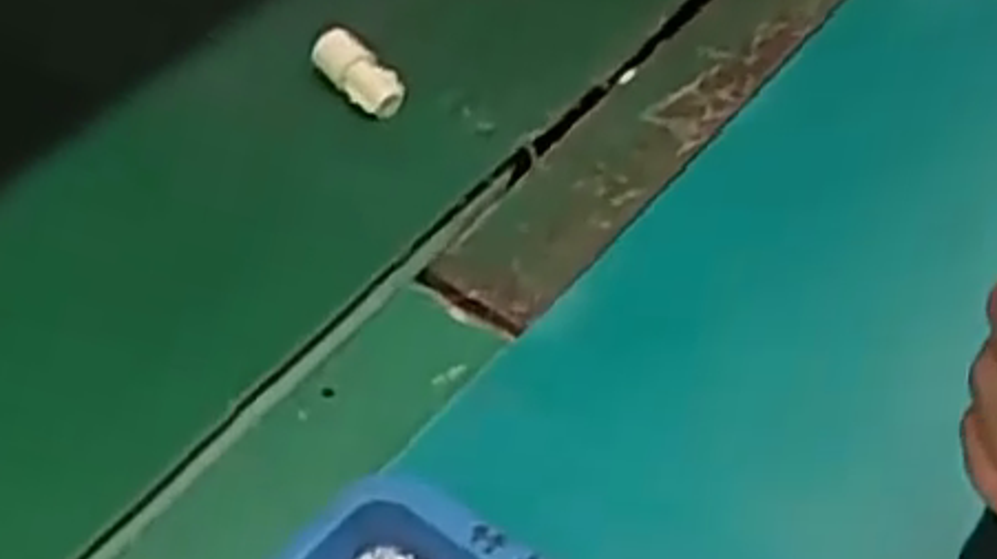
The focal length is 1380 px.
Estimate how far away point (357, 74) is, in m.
0.584
